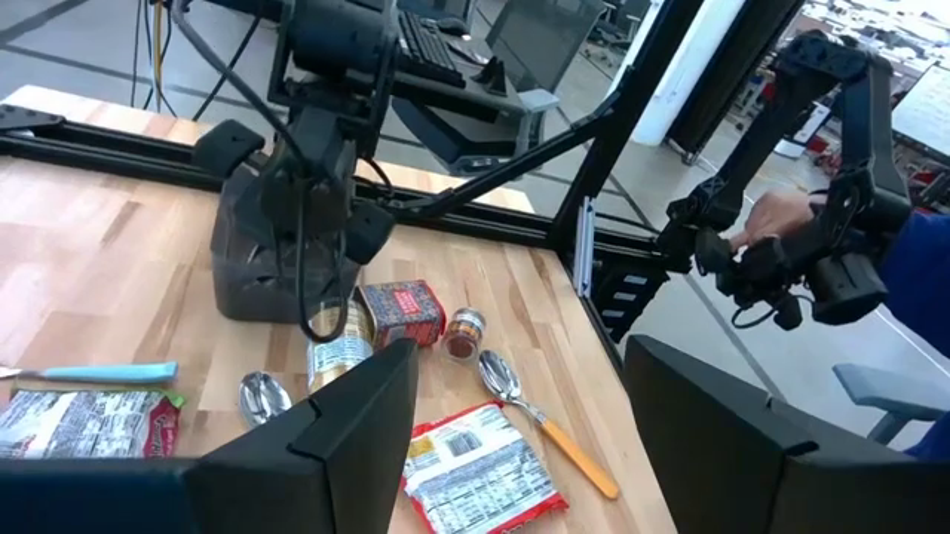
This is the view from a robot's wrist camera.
the small jar @ (463, 335) overall length (cm): 5.7
the small jar @ (463, 335) depth estimate (cm): 52.0
the small jar @ (463, 335) breadth (cm): 3.9
